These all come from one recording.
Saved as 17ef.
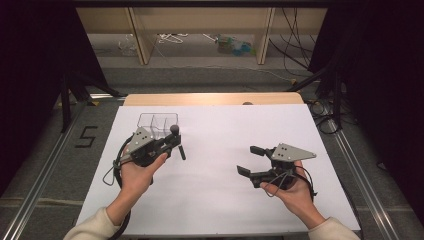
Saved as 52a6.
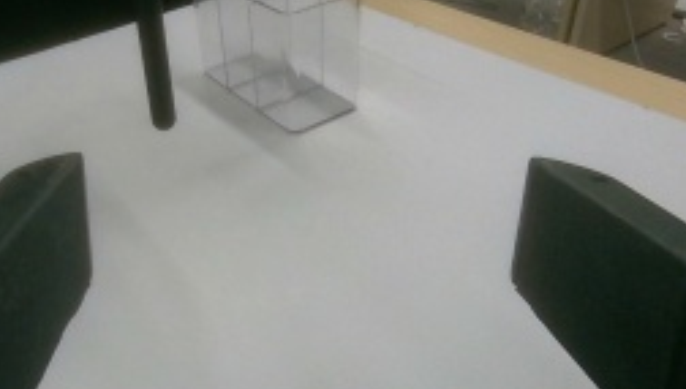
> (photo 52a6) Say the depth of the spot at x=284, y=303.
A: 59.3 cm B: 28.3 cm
B: 28.3 cm
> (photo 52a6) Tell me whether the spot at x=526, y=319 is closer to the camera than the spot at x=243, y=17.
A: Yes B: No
A: Yes
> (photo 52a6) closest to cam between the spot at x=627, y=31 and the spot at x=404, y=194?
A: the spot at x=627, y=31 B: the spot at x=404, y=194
B: the spot at x=404, y=194
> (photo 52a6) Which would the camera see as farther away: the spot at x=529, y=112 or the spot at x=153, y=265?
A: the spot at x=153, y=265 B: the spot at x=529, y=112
B: the spot at x=529, y=112
